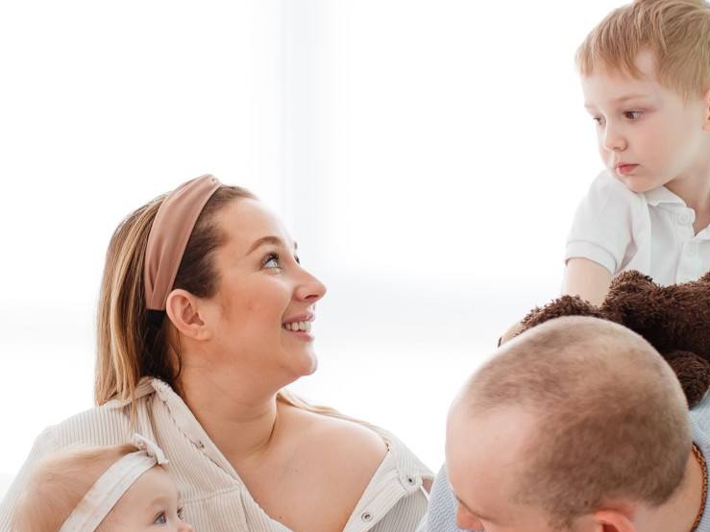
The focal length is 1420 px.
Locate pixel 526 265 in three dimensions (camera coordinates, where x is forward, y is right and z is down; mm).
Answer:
(2974, 356, 1)

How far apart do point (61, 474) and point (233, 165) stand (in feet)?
5.65

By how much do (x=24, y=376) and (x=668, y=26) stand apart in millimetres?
1781

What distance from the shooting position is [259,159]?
313 cm

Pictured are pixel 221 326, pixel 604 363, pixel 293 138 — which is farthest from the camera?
pixel 293 138

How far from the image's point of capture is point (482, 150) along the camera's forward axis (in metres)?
3.02

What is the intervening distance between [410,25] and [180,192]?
58.8 inches

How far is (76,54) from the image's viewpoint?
3.18 m

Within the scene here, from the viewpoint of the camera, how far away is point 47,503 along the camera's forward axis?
1.47 metres

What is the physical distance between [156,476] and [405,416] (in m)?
1.57

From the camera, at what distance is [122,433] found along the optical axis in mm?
1581

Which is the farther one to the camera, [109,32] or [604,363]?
[109,32]

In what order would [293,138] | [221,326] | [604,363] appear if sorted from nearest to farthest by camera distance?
[604,363], [221,326], [293,138]

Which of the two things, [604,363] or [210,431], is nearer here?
[604,363]

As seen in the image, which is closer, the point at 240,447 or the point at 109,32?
the point at 240,447

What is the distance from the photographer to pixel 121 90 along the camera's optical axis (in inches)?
125

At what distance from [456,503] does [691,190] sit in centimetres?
86

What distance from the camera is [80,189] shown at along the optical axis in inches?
125

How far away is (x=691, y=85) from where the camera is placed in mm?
1936

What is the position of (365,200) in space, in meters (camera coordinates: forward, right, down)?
(3.09, 0.02, -0.14)

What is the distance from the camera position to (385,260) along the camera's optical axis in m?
3.06

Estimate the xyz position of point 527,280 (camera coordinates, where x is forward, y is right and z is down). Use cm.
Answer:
(297, 36, 3)

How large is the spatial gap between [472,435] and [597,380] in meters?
0.12
